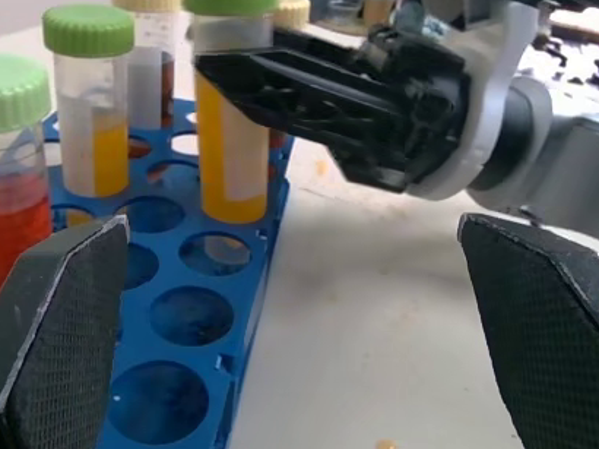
the yellow tube located at (233, 163) range from camera = 22.3 centimetres
the spot at pixel (434, 421) range from camera = 22.5 centimetres
the spot at pixel (384, 218) range from camera = 33.9 centimetres
the spot at pixel (227, 209) range from camera = 23.5 centimetres
the spot at pixel (371, 446) range from camera = 21.1 centimetres
